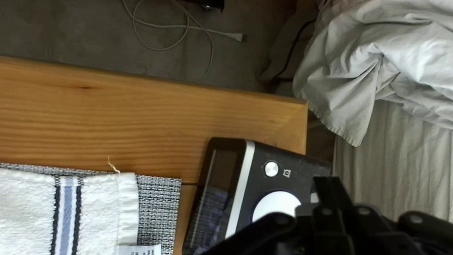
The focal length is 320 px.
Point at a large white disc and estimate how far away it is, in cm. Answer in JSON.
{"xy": [275, 203], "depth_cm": 22.7}
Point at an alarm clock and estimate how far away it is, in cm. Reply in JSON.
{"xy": [251, 182], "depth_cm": 21.9}
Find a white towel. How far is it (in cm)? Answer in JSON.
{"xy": [23, 243], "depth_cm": 21.9}
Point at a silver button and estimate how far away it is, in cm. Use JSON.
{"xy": [271, 169], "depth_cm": 22.3}
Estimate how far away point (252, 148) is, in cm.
21.6
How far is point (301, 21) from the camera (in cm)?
76.7
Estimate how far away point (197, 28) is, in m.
0.895
